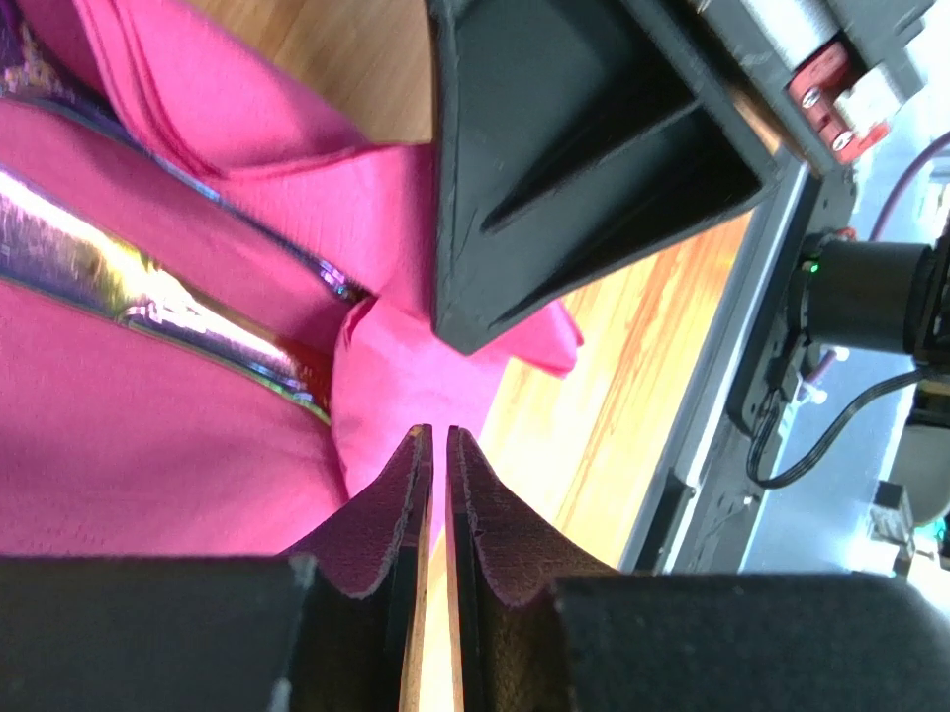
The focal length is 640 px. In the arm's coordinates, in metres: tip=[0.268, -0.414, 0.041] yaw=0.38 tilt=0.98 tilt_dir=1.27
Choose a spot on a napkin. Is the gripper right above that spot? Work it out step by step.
Napkin: pixel (24, 430)
Going straight down, the gripper lands at: (367, 420)
Offset right in the image ≈ -0.077 m
Offset up in the image ≈ 0.011 m
Image right, in the arm's axes = (cos(yaw), sin(yaw)) = (cos(0.38), sin(0.38)) = (0.929, 0.371)
Image up, in the arm's axes = (-sin(yaw), cos(yaw)) = (-0.371, 0.929)
Move = offset right × image right + offset up × image up = -0.077 × (0.929, 0.371) + 0.011 × (-0.371, 0.929) = (-0.076, -0.018) m
Goal = tip + move = (0.268, -0.414) + (-0.076, -0.018) = (0.192, -0.432) m
Distance to move = √((-0.076)² + (-0.018)²) = 0.078 m
Lined up (within 0.02 m)? 0.078 ≥ 0.02, so no
